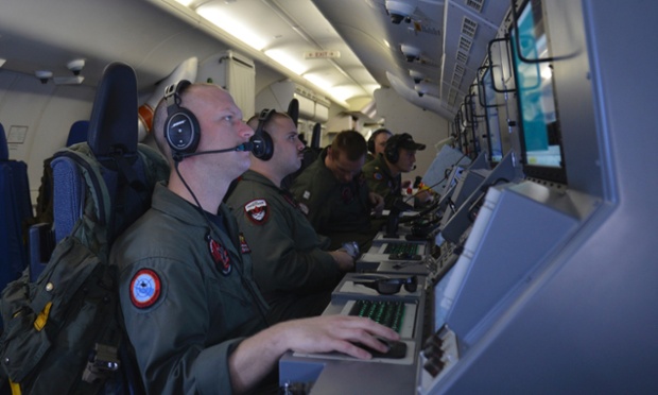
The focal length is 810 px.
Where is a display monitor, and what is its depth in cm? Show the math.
Location: (491, 118)
Endpoints: (486, 69), (497, 162)
Size in pixels = sqrt((497 - 486)**2 + (162 - 69)**2) = 94 px
Physical size ~ 35.2 cm
Depth = focal length * physical size / size in pixels = 810 * 35.2 / 94 = 303.3 cm
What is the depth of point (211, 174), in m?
2.107
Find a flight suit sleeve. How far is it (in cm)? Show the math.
Location: (287, 251)
Endpoints: (242, 205), (324, 289)
Size in pixels = sqrt((324 - 242)**2 + (289 - 205)**2) = 117 px
Physical size ~ 37.7 cm
Depth = focal length * physical size / size in pixels = 810 * 37.7 / 117 = 261.0 cm
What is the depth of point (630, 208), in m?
1.411
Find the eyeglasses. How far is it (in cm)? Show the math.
Location: (392, 285)
Endpoints: (355, 282), (417, 284)
Size in pixels = sqrt((417 - 355)**2 + (284 - 282)**2) = 62 px
Physical size ~ 16.3 cm
Depth = focal length * physical size / size in pixels = 810 * 16.3 / 62 = 213.0 cm
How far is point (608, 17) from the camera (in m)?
1.436
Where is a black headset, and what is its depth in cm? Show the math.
Location: (180, 122)
Endpoints: (176, 84), (184, 154)
Size in pixels = sqrt((184 - 176)**2 + (154 - 84)**2) = 70 px
Physical size ~ 17.8 cm
Depth = focal length * physical size / size in pixels = 810 * 17.8 / 70 = 206.0 cm
